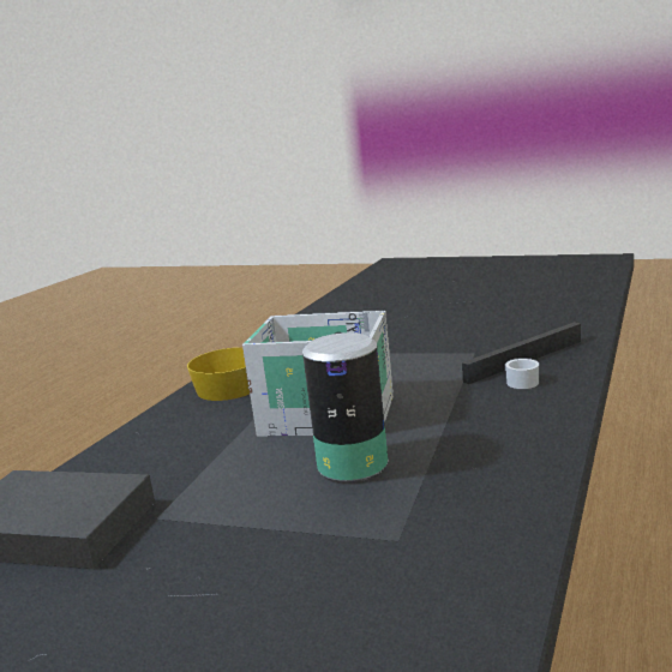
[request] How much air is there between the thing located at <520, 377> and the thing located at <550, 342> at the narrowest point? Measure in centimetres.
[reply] approximately 2.4 centimeters
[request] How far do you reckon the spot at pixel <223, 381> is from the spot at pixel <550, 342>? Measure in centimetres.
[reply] approximately 40.3 centimeters
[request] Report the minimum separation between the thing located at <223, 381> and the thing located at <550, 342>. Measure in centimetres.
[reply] approximately 24.3 centimeters
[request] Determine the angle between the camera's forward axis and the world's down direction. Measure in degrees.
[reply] approximately 73 deg
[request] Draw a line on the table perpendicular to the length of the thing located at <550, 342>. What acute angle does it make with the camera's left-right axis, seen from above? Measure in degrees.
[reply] approximately 59 deg
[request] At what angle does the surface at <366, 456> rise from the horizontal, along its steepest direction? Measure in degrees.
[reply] approximately 90 deg
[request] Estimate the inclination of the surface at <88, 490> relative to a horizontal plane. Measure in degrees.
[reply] approximately 0 deg
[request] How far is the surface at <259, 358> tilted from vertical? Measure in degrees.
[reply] approximately 0 deg
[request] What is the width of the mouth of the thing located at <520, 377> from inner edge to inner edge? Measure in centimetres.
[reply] approximately 3.0 centimeters
